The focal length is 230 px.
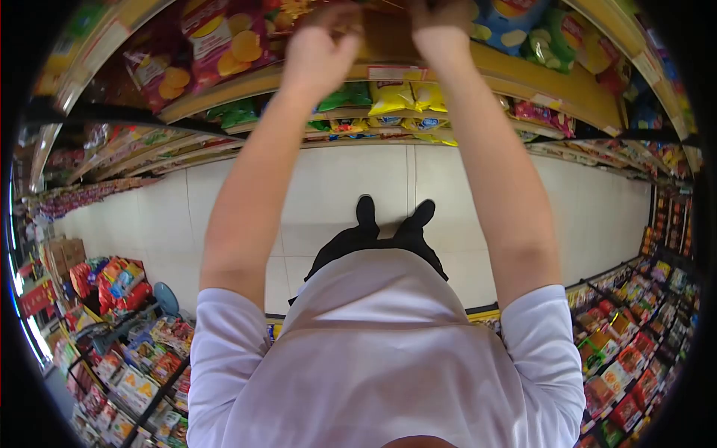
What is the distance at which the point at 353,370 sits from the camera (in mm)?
191

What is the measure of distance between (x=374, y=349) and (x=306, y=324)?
104 millimetres

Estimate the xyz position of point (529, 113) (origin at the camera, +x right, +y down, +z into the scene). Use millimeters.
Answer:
(470, -307, 453)

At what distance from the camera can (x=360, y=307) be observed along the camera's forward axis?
283mm

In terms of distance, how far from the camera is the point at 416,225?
4.183 ft

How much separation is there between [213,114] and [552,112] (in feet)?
3.13

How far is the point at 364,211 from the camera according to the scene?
1.35 metres

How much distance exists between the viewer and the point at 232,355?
0.576 feet

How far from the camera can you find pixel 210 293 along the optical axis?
0.21 metres

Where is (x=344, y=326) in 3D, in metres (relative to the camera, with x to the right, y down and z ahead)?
(-0.019, 0.123, 0.256)

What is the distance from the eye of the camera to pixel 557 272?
0.20m

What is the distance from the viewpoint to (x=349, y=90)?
506mm

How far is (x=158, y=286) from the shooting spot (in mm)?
1570

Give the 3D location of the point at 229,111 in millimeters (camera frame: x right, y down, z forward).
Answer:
(-336, -289, 470)
